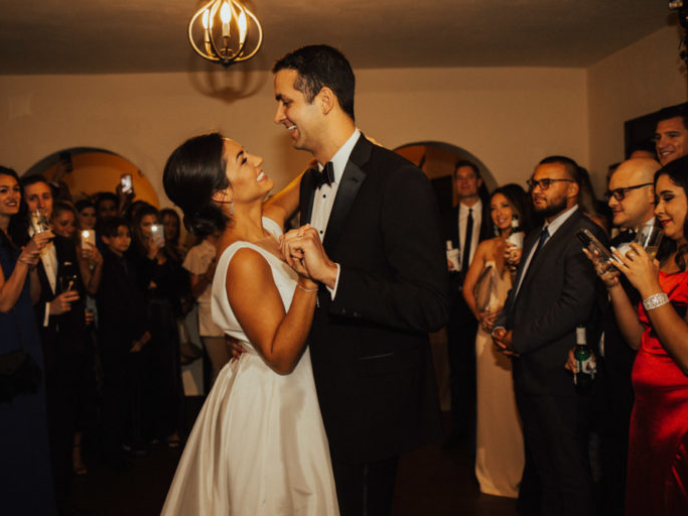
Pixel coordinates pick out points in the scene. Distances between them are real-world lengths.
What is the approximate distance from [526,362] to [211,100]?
4.62 metres

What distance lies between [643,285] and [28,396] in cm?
289

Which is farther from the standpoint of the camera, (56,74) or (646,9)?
(56,74)

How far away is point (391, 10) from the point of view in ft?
15.2

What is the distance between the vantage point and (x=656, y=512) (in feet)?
7.36

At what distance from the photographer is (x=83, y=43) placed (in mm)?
5231

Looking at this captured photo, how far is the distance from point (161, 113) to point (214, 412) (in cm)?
511

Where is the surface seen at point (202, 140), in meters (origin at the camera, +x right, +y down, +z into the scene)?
(-0.47, -0.39, 2.00)

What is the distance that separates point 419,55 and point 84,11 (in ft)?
10.1

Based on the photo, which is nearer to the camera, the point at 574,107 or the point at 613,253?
the point at 613,253

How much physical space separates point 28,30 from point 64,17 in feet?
1.74

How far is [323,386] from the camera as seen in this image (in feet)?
5.71

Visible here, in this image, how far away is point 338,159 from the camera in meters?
1.81

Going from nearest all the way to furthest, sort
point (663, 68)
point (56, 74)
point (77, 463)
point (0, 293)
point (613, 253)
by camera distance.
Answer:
1. point (613, 253)
2. point (0, 293)
3. point (77, 463)
4. point (663, 68)
5. point (56, 74)

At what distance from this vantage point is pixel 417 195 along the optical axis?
5.27 ft

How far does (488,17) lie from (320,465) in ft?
13.8

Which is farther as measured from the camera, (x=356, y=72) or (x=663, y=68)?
(x=356, y=72)

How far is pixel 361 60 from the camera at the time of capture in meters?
6.09

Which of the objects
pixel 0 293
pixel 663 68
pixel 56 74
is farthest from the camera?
pixel 56 74

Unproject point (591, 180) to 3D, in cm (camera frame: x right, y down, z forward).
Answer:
(269, -84, 662)

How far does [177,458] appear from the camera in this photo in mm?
4731

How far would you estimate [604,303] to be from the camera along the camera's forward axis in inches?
112

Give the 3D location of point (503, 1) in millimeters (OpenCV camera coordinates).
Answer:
(1190, -1919, 4542)
